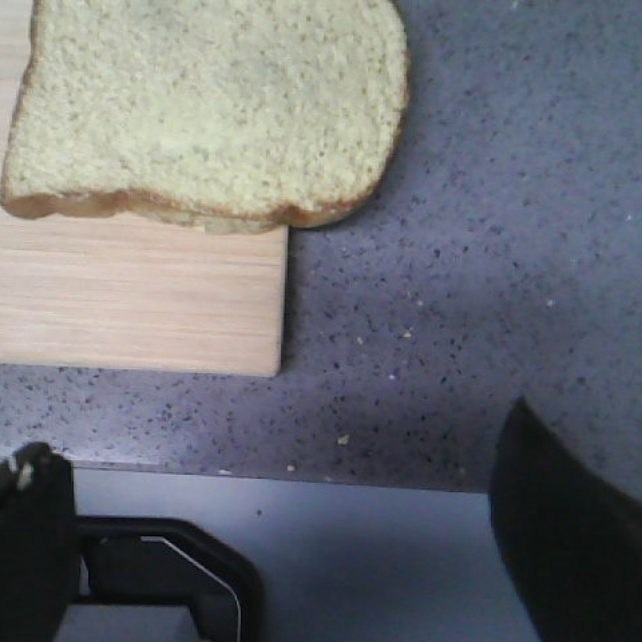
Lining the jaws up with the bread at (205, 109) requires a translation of 0.027 metres to the left and 0.053 metres up.
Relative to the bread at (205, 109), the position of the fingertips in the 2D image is lower.
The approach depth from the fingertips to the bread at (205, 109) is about 0.154 metres.
